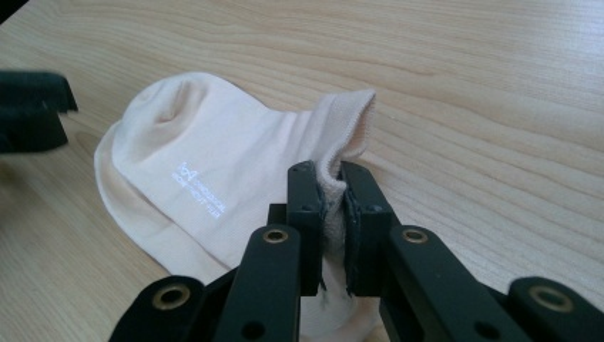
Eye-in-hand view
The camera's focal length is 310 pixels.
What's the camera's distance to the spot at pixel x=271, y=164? 6.0 in
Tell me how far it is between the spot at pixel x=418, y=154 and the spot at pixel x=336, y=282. 3.2 in
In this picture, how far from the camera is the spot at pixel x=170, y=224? 6.2 in
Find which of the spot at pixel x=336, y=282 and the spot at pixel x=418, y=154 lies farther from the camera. The spot at pixel x=418, y=154
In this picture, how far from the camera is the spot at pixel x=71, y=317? 6.1 in
